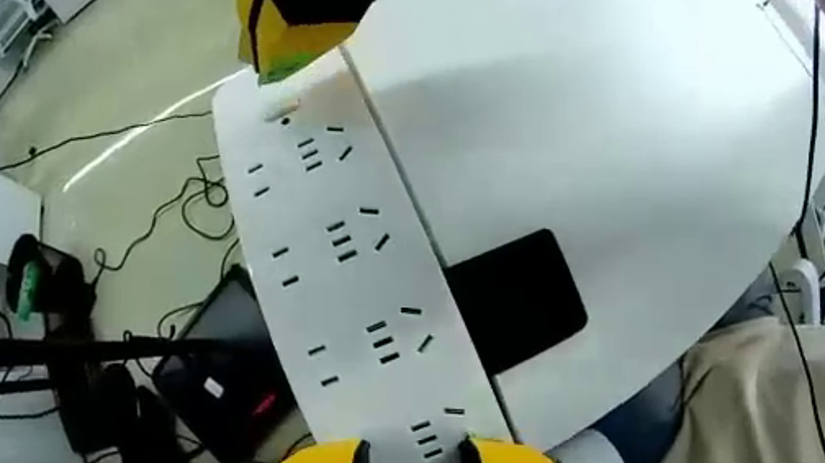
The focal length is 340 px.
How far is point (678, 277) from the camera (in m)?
0.151
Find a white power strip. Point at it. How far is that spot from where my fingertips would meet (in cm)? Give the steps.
Where the fingertips would meet: pixel (403, 413), depth ≈ 12.4 cm
White power strip: pixel (370, 334), depth ≈ 12.7 cm
Ahead = object depth − fingertip depth = 12.7 − 12.4 = 0.3 cm
Right of the fingertips ≈ -1.2 cm
Down from the fingertips ≈ -3.0 cm
Straight-line distance = √(ahead² + right² + down²) = √(0.3² + (-1.2)² + (-3.0)²) = 3.2 cm
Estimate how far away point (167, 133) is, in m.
0.908
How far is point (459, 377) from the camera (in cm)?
12.5
